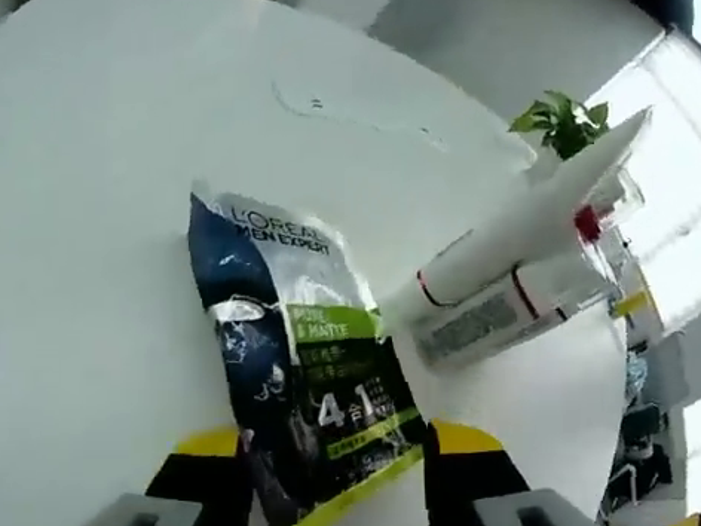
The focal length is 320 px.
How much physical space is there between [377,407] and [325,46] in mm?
574

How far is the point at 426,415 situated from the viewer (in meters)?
0.169

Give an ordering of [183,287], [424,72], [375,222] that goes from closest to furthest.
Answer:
[183,287], [375,222], [424,72]

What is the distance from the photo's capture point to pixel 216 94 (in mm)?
230

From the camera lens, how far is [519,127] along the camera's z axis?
0.898 meters

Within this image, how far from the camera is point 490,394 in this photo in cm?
21.0

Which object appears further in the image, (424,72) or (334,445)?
(424,72)

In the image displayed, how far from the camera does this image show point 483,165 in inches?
20.92

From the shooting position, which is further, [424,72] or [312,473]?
[424,72]

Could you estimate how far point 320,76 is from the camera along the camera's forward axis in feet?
1.196

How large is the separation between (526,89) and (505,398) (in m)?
2.517

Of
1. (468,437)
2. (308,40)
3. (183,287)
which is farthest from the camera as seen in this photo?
(308,40)

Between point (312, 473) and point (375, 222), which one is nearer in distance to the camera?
point (312, 473)

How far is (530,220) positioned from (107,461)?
207mm

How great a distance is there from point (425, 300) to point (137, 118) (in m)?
0.234

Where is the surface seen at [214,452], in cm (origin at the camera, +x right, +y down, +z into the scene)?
(-4.1, 5.7, 7.6)

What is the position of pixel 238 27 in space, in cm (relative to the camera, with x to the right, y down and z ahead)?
(-16.2, -36.1, 35.4)

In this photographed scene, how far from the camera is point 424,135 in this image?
0.428 meters

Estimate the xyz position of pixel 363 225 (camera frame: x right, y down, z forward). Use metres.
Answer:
(0.009, -0.028, 0.230)

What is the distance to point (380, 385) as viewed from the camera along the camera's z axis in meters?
0.150

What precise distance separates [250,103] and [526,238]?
0.246 metres

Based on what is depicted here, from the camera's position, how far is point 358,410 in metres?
0.135
